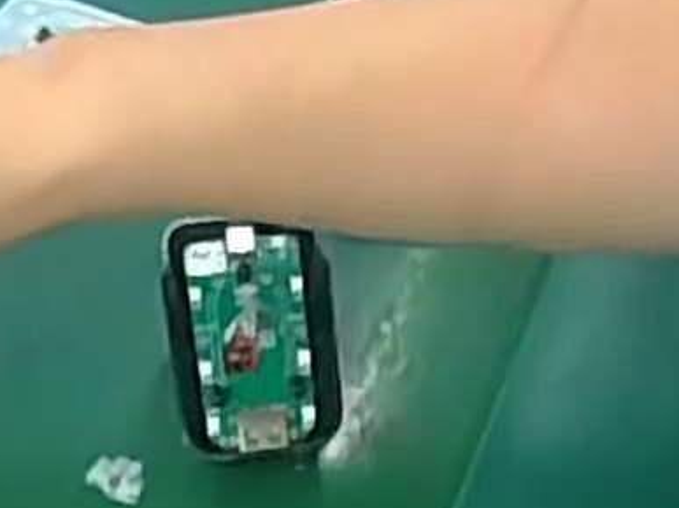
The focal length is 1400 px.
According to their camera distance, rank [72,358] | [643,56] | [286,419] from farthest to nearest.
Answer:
[72,358] → [286,419] → [643,56]

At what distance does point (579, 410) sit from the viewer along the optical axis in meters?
0.41

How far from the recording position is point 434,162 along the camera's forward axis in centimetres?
31.3

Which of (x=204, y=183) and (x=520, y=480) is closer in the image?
(x=204, y=183)

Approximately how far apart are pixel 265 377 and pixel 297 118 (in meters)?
0.10

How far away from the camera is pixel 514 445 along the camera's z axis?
0.41 metres

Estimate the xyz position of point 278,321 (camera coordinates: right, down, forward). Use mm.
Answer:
(-17, 19, 390)

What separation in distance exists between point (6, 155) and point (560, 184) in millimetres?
121

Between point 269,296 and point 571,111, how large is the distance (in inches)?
4.75

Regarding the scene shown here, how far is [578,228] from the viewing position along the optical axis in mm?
325

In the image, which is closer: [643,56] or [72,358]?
[643,56]

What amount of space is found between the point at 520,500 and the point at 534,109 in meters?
0.14

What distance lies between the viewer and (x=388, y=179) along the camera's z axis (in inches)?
12.42

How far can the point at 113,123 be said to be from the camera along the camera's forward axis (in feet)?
0.99

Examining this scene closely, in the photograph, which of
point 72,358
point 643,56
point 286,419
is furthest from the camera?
point 72,358

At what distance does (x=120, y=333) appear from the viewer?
0.45 metres

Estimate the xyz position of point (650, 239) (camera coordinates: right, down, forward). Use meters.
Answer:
(0.072, -0.003, 0.325)

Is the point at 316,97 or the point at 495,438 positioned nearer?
the point at 316,97

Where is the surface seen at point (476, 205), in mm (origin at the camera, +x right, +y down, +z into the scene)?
(31, -11, 319)

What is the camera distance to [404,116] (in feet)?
1.01

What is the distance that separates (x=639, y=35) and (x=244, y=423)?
0.15 meters

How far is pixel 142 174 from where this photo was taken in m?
0.31

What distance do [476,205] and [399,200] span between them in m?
0.02
